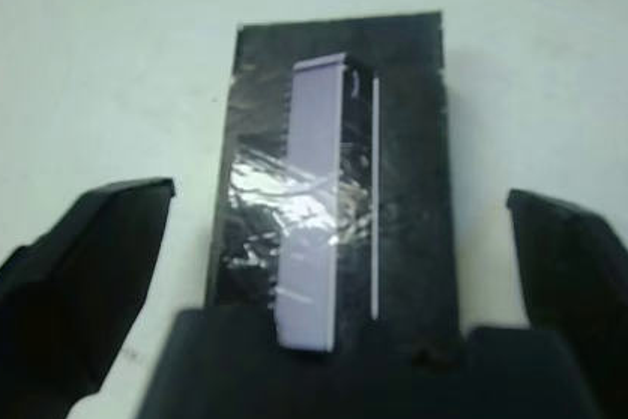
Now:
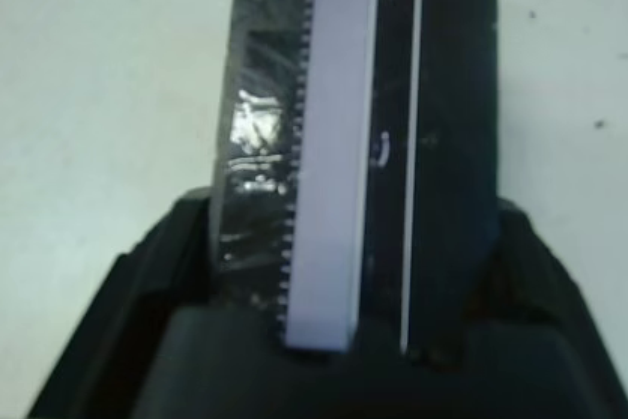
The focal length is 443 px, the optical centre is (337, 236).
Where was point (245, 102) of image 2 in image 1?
moved
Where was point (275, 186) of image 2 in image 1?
moved
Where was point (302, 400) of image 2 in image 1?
on the gripper
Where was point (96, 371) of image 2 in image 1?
on the gripper
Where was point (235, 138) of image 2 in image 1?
moved
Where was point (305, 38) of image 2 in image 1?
moved
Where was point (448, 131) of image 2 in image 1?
moved
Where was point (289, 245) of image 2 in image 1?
moved
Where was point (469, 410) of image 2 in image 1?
on the gripper
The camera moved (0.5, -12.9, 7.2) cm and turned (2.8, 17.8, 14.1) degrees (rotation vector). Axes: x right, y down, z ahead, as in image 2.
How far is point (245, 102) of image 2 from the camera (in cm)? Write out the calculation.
Same point in image 1: it moved, so can't triangulate
Estimated depth ≈ 9.3 cm
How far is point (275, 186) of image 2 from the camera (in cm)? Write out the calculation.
Same point in image 1: it moved, so can't triangulate
Estimated depth ≈ 8.9 cm
